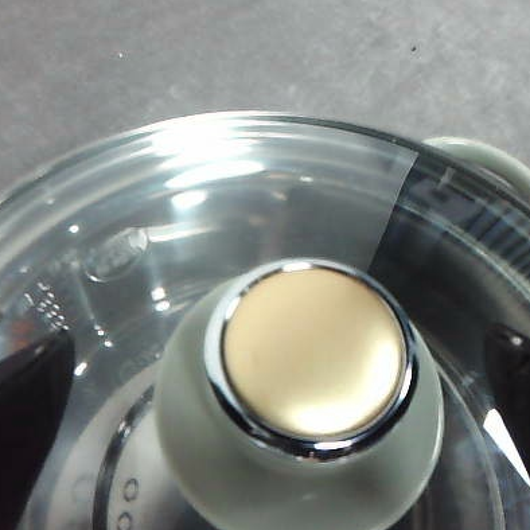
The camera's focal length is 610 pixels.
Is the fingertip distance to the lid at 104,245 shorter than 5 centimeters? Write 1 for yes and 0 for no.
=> 0
